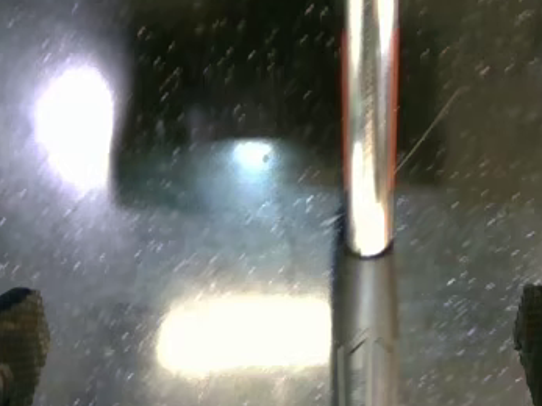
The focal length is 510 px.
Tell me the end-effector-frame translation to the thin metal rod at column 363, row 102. 0.017 metres to the right / 0.029 metres up / 0.028 metres forward
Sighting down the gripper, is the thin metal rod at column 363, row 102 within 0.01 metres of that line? no
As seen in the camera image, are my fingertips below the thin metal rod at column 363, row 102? yes
